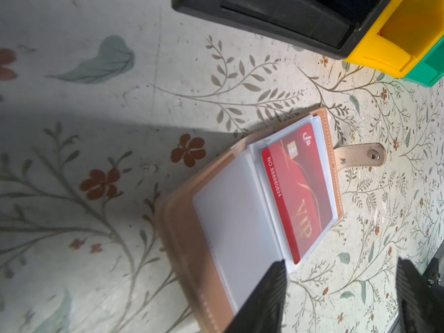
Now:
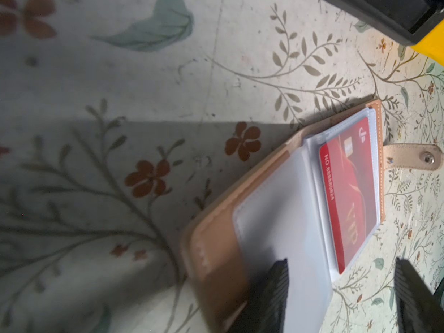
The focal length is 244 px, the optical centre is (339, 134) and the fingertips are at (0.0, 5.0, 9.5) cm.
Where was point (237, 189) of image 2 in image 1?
[183, 190]
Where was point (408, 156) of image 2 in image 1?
[358, 155]
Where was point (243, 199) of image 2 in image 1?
[190, 198]
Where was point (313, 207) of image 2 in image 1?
[262, 204]
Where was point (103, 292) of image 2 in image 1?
[64, 279]
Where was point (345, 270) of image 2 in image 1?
[301, 263]
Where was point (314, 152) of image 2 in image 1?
[257, 156]
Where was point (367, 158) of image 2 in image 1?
[315, 159]
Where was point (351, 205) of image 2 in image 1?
[301, 202]
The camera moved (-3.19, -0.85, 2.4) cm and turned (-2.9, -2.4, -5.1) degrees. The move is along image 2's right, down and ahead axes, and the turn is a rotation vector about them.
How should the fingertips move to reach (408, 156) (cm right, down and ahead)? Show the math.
Match in image 1: (358, 155)
Lens distortion: small
With the camera's turn undone = (358, 155) rotated by (2.9, 2.4, 5.1) degrees = (367, 145)
Parallax in x = 367 - 408 = -41 px
Pixels from centre = 367 - 339 = 28 px
Depth = (focal length × move right - pixels from centre × move ahead) / parallax = (244 × (-3.19) - 28 × 2.4) / (-41) = (-778.36 - 67.2) / (-41) = -845.56 / (-41) = 20.6 cm
Right of the camera ≈ 5.8 cm
Down from the camera ≈ 1.7 cm
From the fingertips = (right, down, depth) - fingertips = (5.8, 1.7, 20.6) - (0.0, 5.0, 9.5) = (5.8, -3.3, 11.1) cm
If I closed now, would that point be between the fingertips? no
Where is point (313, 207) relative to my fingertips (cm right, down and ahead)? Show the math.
Match in image 1: (262, 204)
Lens distortion: small
With the camera's turn undone = (262, 204) rotated by (2.9, 2.4, 5.1) degrees = (269, 184)
Parallax in x = 269 - 313 = -44 px
Pixels from centre = 269 - 339 = -70 px
Depth = (focal length × move right - pixels from centre × move ahead) / parallax = (244 × (-3.19) - (-70) × 2.4) / (-44) = (-778.36 - (-168)) / (-44) = -610.36 / (-44) = 13.9 cm
Right of the camera ≈ -1.5 cm
Down from the camera ≈ 3.9 cm
From the fingertips = (right, down, depth) - fingertips = (-1.5, 3.9, 13.9) - (0.0, 5.0, 9.5) = (-1.5, -1.1, 4.4) cm
If I closed now, would that point be between the fingertips? no
